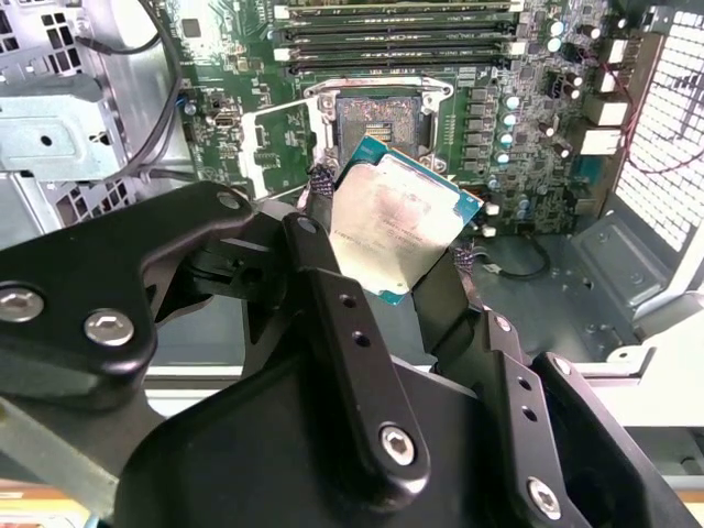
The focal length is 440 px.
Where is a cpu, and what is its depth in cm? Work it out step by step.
Pixel: (397, 226)
Endpoints: (335, 191), (441, 254)
Span in the image = √((441 - 335)² + (254 - 191)²) = 123 px
Real span ≈ 4.1 cm
Depth = focal length × real span / span in the image = 440 × 4.1 / 123 = 14.7 cm
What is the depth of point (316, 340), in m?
0.079
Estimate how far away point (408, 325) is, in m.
0.281
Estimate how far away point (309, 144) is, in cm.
32.4
